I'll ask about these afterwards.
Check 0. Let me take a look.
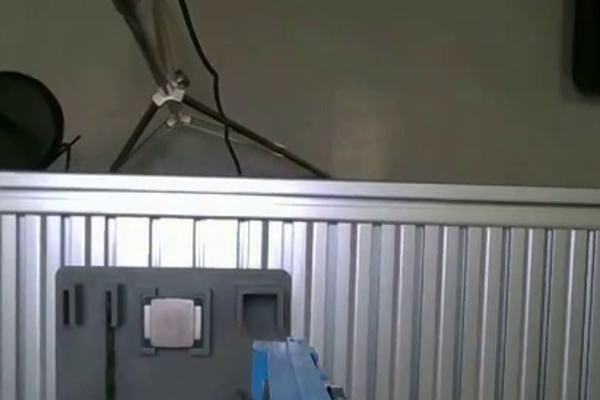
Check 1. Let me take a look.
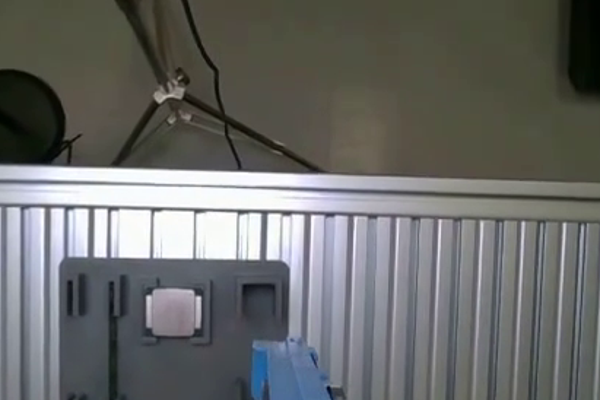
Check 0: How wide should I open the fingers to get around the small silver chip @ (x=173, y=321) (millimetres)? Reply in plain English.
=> Approximately 50mm.
